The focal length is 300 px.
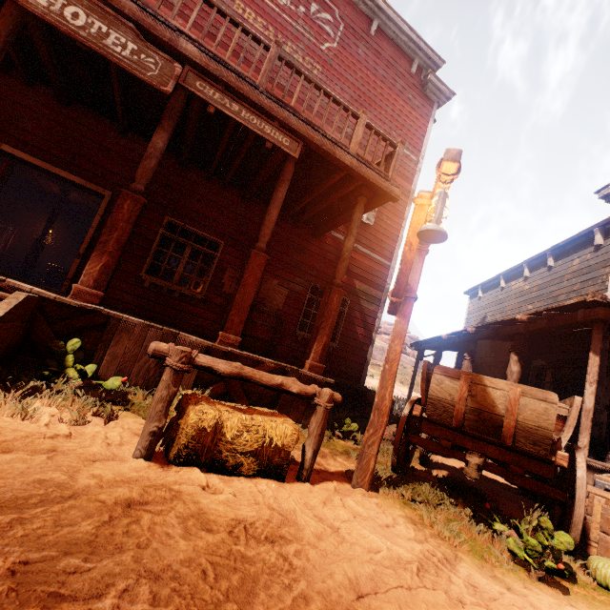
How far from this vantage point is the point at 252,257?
506cm

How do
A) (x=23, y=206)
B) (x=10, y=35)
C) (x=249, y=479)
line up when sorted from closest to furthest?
1. (x=249, y=479)
2. (x=10, y=35)
3. (x=23, y=206)

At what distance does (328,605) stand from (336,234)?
846 centimetres

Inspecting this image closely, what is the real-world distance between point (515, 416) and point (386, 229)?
25.9 ft

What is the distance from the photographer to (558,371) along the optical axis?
862 centimetres

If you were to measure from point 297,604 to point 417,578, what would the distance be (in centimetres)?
96

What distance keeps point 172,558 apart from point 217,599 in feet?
1.05

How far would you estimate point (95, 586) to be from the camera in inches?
48.9

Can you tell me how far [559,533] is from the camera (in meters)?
2.60

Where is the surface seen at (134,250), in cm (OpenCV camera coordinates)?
(-376, -121, 674)

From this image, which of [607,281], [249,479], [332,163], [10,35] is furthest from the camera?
[607,281]

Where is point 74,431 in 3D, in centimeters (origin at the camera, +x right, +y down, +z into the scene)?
(-191, 105, 253)

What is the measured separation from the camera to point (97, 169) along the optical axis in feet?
21.3

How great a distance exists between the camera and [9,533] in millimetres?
1364

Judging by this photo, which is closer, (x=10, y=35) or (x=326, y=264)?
(x=10, y=35)

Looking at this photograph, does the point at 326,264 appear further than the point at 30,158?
Yes

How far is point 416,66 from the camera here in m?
10.8

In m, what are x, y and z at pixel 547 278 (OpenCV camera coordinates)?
(8.13, -0.88, 10.22)

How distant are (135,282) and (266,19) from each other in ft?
26.1

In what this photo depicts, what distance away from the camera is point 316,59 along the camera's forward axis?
904cm

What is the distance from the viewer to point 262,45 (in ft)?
16.1

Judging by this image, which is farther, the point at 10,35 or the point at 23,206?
the point at 23,206

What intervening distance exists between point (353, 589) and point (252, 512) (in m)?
0.79
